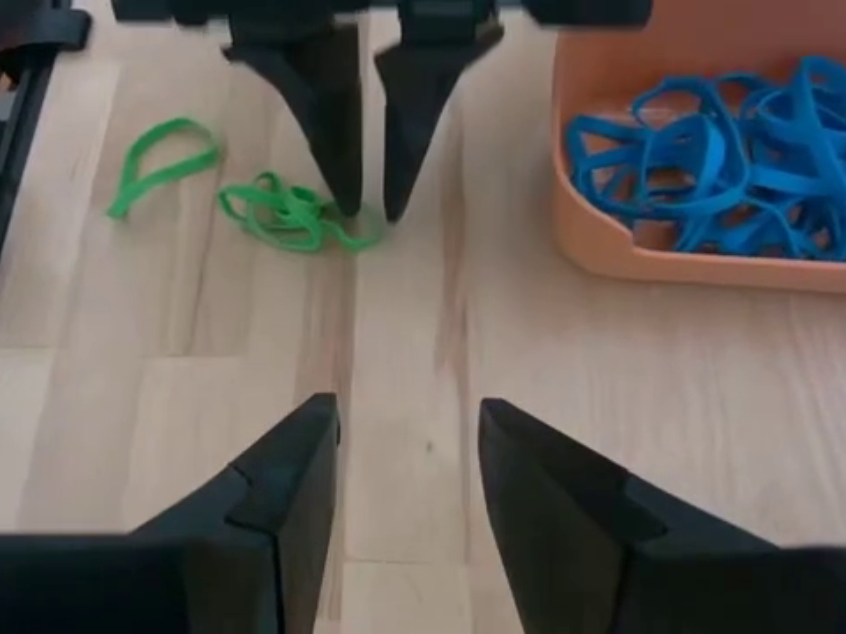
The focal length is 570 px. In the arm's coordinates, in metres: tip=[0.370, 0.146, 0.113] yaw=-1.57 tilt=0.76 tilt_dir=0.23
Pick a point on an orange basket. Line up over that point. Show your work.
Orange basket: pixel (707, 37)
Spot straight below the gripper: (453, 480)
Gap right in the image ≈ 0.110 m
Gap up in the image ≈ 0.161 m
Image right, in the arm's axes = (cos(yaw), sin(yaw)) = (cos(-1.57), sin(-1.57)) = (0.001, -1.000)
Image up, in the arm's axes = (-sin(yaw), cos(yaw)) = (1.000, 0.001)
Move = gap right × image right + gap up × image up = 0.110 × (0.001, -1.000) + 0.161 × (1.000, 0.001) = (0.161, -0.110) m
New position = tip + move = (0.370, 0.146) + (0.161, -0.110) = (0.531, 0.036) m
Length of the move = √(0.161² + (-0.110)²) = 0.195 m
Already lined up (within 0.02 m)? 0.195 ≥ 0.02, so no
